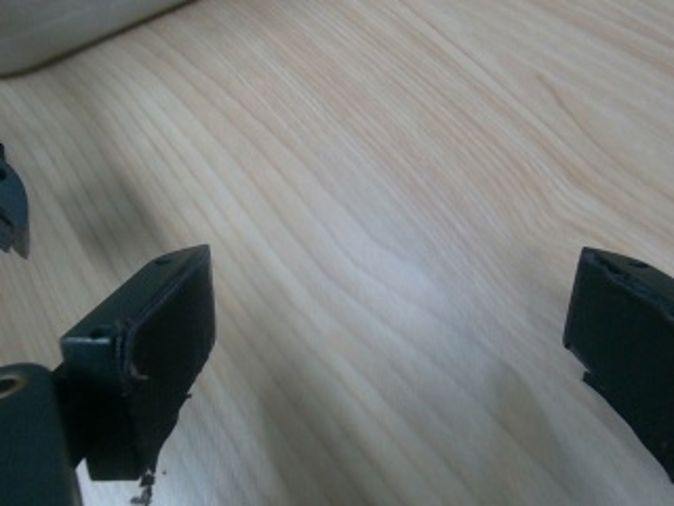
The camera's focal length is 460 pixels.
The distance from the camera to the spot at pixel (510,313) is 12.6 cm.
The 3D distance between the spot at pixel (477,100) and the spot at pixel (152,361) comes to 14.9 cm.
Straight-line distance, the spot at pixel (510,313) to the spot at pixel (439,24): 13.6 cm.
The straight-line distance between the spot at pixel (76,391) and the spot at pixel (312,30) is 17.9 cm.
